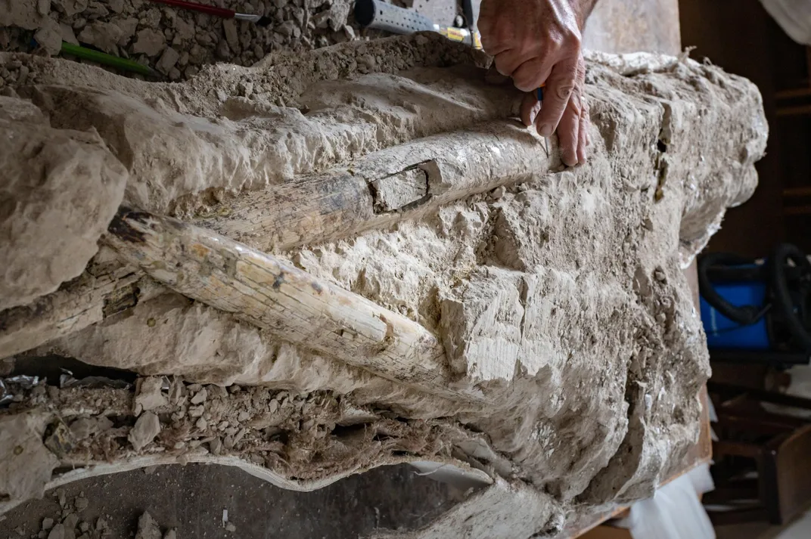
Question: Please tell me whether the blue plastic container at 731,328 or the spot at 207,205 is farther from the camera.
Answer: blue plastic container at 731,328

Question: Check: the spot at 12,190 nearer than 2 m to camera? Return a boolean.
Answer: True

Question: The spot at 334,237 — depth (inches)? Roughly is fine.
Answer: 58

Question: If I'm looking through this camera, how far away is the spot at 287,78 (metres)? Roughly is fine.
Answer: 1.61

